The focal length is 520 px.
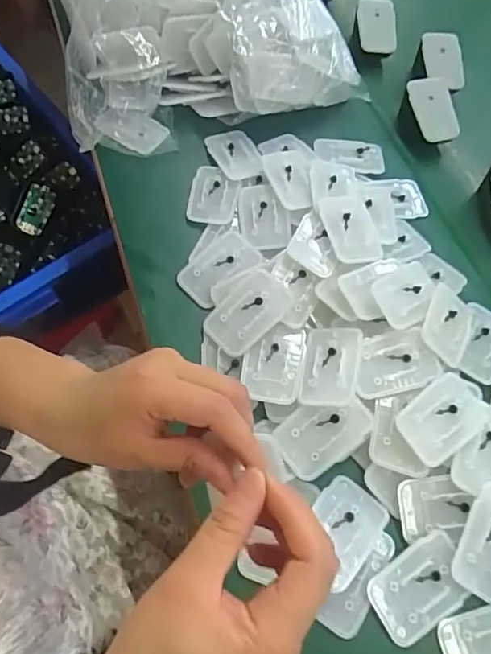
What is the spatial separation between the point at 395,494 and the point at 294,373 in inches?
4.29

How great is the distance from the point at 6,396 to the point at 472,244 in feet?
1.452

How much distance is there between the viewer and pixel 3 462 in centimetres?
35.0

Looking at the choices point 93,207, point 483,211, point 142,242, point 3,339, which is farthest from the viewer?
point 93,207

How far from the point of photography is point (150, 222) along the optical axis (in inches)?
18.26

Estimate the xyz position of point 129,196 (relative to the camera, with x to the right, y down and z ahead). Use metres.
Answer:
(-0.108, -0.124, 0.476)

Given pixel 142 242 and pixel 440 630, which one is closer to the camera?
pixel 440 630

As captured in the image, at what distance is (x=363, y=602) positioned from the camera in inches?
13.85

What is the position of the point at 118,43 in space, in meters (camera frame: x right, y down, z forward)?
(-0.119, -0.269, 0.470)

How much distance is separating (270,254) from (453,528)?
0.245 metres

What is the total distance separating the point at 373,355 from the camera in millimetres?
403

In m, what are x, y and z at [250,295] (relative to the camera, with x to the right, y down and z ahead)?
(0.004, -0.027, 0.416)

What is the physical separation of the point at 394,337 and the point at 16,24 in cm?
143.8

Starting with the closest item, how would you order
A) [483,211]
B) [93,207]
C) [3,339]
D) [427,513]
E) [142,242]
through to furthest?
[3,339]
[427,513]
[142,242]
[483,211]
[93,207]

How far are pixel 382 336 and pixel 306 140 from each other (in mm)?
225

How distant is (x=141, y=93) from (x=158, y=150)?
54mm

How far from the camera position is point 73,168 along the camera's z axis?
0.603 metres

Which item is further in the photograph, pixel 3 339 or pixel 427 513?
pixel 427 513

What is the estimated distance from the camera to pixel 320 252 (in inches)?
17.16

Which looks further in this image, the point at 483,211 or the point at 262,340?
the point at 483,211

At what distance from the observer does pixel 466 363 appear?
41.9 centimetres

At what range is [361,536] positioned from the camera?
36.4 cm

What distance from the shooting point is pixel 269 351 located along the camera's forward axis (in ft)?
1.350
